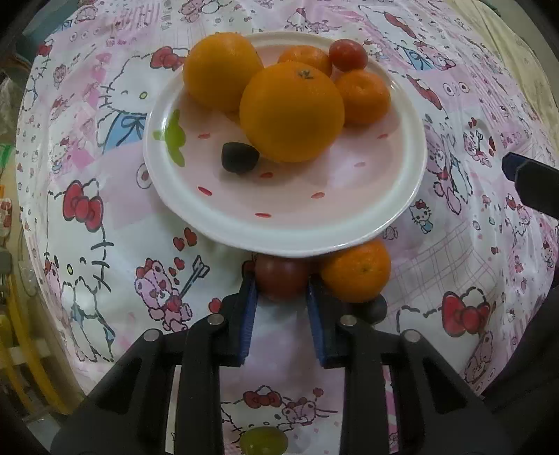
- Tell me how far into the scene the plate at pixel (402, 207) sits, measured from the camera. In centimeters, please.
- 10.7 centimeters
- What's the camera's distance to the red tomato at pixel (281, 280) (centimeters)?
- 10.6 centimeters
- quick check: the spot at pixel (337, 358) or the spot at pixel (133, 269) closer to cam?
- the spot at pixel (337, 358)
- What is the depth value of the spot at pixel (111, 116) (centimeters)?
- 12.0 centimeters
